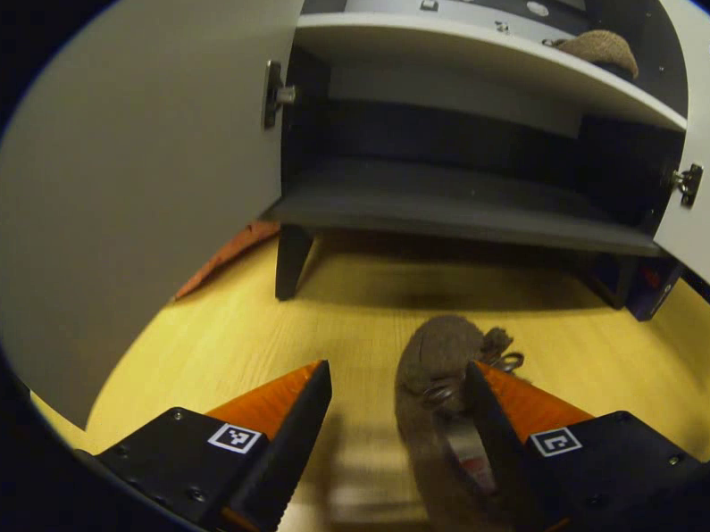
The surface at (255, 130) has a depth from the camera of 16.8 centimetres.
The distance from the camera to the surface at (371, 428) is 17.7 centimetres.
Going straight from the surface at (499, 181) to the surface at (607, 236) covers 20.6 centimetres.
